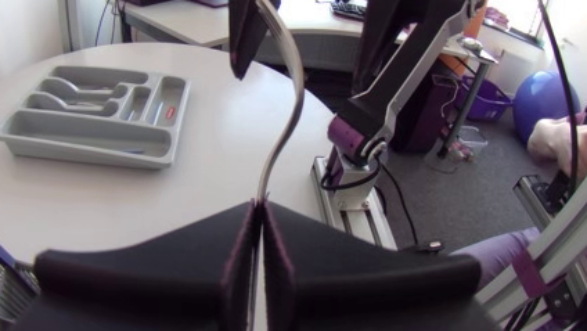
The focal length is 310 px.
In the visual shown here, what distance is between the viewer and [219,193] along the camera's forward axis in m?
0.487

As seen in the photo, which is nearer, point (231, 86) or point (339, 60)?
point (231, 86)

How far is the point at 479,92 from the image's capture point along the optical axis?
2.511 meters

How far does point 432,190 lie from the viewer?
167.5 centimetres

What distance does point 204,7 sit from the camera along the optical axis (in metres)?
1.200

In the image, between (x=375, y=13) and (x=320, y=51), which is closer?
(x=375, y=13)

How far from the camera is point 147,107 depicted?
542mm

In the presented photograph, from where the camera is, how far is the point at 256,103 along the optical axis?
69.8 cm

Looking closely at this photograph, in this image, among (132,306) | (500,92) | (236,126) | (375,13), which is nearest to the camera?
(132,306)

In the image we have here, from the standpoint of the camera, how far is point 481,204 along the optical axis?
166.1cm

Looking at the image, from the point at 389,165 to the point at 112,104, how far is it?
5.084 ft

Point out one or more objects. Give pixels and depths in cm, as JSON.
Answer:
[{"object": "grey organizer", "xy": [97, 119], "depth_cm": 47.8}]

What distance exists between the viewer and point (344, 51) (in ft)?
7.513

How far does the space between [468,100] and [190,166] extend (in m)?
1.773

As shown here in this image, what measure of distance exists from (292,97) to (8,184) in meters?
0.644

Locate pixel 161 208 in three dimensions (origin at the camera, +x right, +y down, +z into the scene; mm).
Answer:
(-195, 68, 439)

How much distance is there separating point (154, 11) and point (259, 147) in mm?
920

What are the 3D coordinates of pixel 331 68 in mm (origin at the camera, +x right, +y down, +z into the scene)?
(311, -755, 2383)
